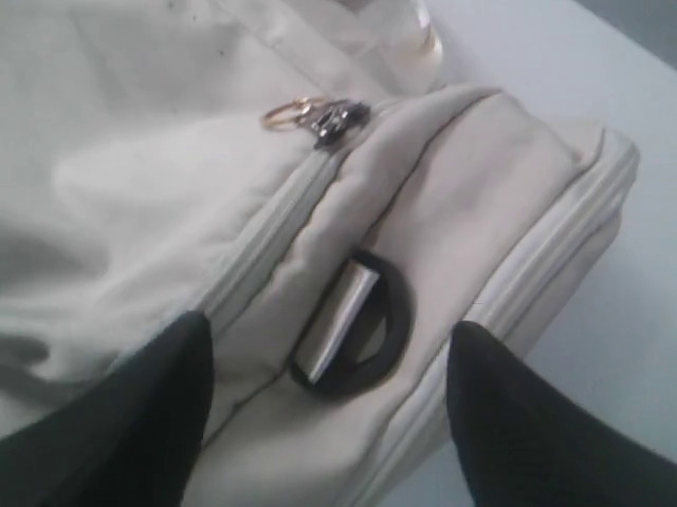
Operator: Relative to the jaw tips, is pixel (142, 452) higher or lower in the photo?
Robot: Lower.
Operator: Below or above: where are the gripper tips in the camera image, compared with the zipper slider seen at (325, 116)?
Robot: Below.
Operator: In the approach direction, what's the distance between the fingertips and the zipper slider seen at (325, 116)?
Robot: About 7.0 cm.
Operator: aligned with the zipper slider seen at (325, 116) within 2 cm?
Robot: no
